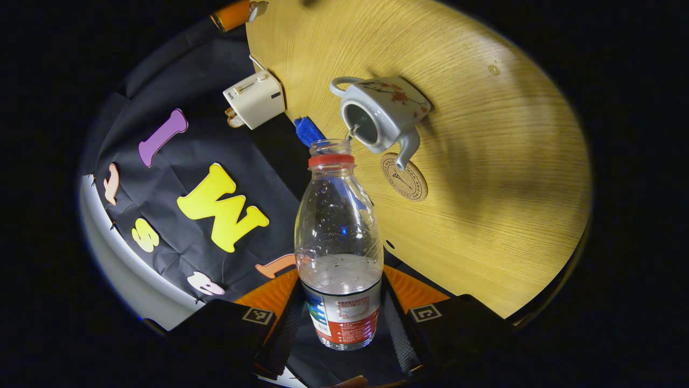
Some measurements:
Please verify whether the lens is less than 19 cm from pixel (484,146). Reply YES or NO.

YES

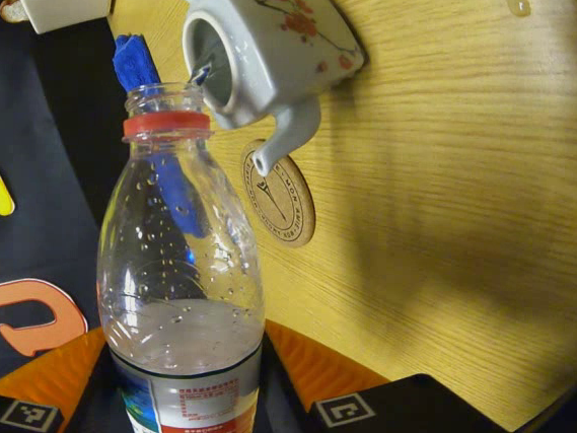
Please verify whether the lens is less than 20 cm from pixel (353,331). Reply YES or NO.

NO

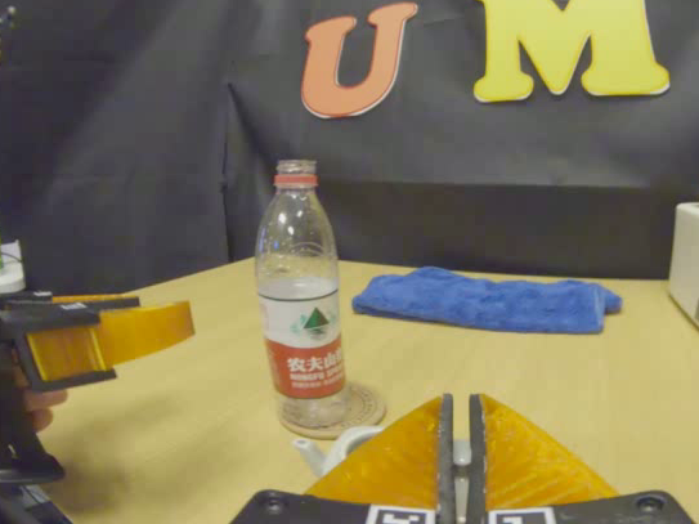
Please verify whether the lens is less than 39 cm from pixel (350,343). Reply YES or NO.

NO

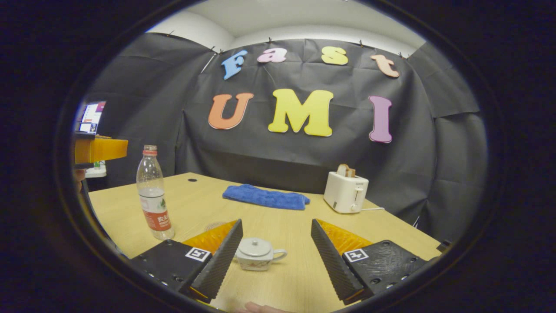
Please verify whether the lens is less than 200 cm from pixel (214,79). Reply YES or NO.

YES

